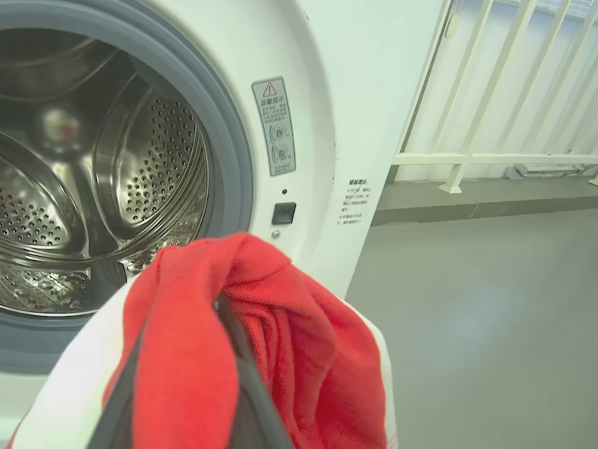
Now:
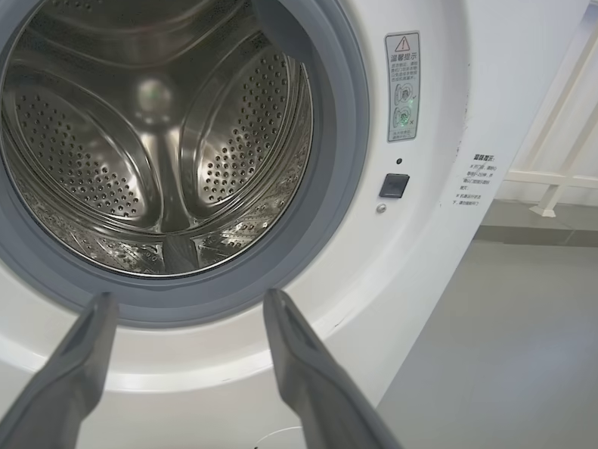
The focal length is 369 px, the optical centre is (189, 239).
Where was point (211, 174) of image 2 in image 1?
[131, 195]
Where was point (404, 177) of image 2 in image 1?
[292, 205]
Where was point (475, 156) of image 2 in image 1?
[350, 181]
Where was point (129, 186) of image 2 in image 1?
[48, 215]
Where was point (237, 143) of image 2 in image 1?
[153, 163]
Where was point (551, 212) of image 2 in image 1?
[457, 188]
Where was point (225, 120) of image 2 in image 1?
[140, 140]
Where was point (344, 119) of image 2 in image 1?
[226, 161]
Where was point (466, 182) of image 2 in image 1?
[345, 204]
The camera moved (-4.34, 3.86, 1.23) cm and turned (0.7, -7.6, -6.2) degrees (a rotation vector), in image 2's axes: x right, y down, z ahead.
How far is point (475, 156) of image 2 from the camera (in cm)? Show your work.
In image 1: (350, 181)
Lens distortion: too large to triangulate
Depth ≈ 29.4 cm
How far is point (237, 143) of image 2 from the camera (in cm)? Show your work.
In image 1: (153, 163)
Lens distortion: small
Corrected for the turn = (153, 163) rotated by (-0.7, 7.6, 6.2) degrees = (210, 167)
Parallax in x = 210 − 237 = -27 px
Pixels from centre = 210 − 189 = 21 px
Depth = (focal length × move right − pixels from centre × move ahead) ÷ parallax = (369 × (-4.34) − 21 × 1.23) ÷ (-27) = (-1601.46 − 25.83) ÷ (-27) = -1627.29 ÷ (-27) = 60.3 cm
